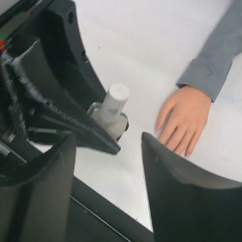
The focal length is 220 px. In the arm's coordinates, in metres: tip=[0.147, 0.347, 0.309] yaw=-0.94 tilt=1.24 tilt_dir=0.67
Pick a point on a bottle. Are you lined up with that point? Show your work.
Bottle: at (111, 109)
Going straight down, the gripper lands at: (114, 146)
Offset right in the image ≈ 0.002 m
Offset up in the image ≈ 0.021 m
Image right, in the arm's axes = (cos(yaw), sin(yaw)) = (cos(-0.94), sin(-0.94)) = (0.590, -0.808)
Image up, in the arm's axes = (-sin(yaw), cos(yaw)) = (0.808, 0.590)
Move = offset right × image right + offset up × image up = 0.002 × (0.590, -0.808) + 0.021 × (0.808, 0.590) = (0.018, 0.011) m
Goal = tip + move = (0.147, 0.347) + (0.018, 0.011) = (0.165, 0.358) m
Length of the move = √(0.018² + 0.011²) = 0.021 m
Lined up (within 0.02 m)? 0.021 ≥ 0.02, so no
